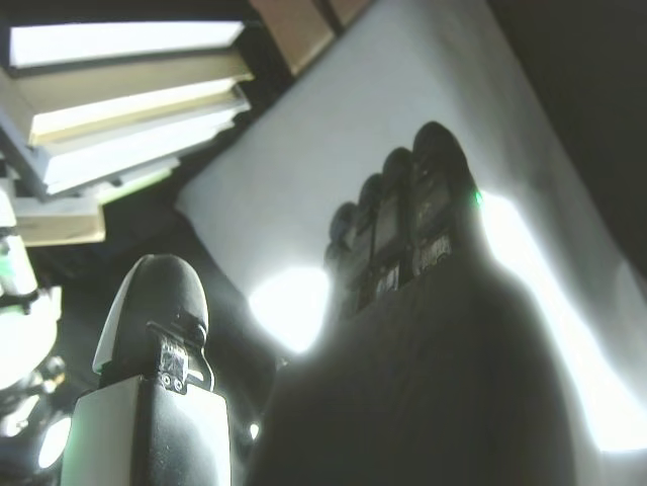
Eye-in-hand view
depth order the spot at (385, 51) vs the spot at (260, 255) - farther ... spot at (260, 255)
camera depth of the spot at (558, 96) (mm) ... 354
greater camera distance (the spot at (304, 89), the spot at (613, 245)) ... spot at (613, 245)
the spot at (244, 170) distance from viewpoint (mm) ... 467
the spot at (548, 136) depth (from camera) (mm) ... 362
